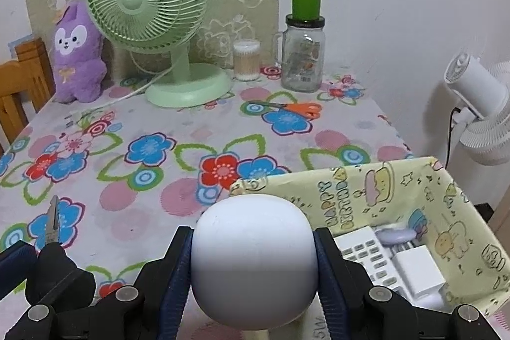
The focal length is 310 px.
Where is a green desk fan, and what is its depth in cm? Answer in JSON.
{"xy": [147, 12], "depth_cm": 38.8}
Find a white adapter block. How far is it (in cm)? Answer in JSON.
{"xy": [419, 268], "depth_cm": 23.4}
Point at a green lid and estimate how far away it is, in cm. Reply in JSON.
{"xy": [306, 6], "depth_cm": 47.4}
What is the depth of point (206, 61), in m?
0.664
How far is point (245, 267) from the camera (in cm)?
9.9
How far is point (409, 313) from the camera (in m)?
0.066
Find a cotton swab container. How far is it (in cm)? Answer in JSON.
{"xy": [247, 60], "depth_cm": 59.0}
